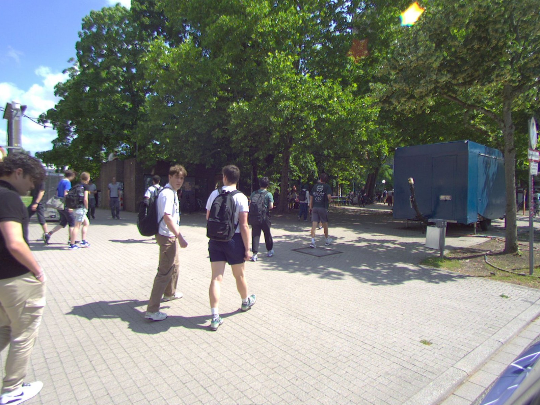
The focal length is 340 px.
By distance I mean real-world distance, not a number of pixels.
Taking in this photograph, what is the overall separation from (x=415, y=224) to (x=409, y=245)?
5.75 metres

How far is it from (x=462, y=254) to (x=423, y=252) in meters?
0.89

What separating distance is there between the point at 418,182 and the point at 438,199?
34.4 inches

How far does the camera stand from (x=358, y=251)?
835 cm

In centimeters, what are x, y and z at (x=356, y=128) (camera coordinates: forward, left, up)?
(1253, -318, 262)

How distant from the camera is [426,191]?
39.3 feet

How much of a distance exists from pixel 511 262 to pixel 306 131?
25.7 ft

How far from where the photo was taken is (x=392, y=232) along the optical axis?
37.7 feet

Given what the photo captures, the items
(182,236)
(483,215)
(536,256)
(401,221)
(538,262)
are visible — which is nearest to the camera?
(182,236)

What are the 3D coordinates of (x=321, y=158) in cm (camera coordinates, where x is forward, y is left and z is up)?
(2467, -375, 308)

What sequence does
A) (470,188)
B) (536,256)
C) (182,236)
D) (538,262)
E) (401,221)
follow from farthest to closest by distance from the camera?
(401,221) > (470,188) > (536,256) > (538,262) > (182,236)

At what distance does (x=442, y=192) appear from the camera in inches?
456

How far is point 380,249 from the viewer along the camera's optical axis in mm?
8557

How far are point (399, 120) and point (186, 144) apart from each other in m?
11.7

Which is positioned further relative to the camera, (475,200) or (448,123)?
(448,123)

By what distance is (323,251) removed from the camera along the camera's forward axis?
8.15 metres

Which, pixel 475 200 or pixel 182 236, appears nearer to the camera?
pixel 182 236

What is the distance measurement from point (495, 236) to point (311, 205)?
6342 millimetres

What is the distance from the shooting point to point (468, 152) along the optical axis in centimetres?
1101

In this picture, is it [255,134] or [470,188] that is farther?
[255,134]

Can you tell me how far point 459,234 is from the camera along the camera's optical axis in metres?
11.1

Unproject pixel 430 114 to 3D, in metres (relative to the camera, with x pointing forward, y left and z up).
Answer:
(16.18, -7.53, 3.97)

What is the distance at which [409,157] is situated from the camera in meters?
12.4
